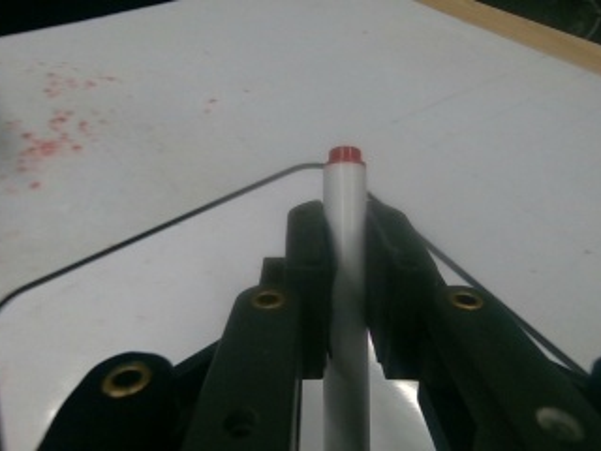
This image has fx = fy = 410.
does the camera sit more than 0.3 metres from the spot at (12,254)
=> no
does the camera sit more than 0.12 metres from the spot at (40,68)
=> yes
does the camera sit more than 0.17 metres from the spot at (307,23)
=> yes
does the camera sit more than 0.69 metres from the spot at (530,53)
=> no
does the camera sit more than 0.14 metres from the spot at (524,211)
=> yes
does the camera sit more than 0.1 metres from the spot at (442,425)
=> no
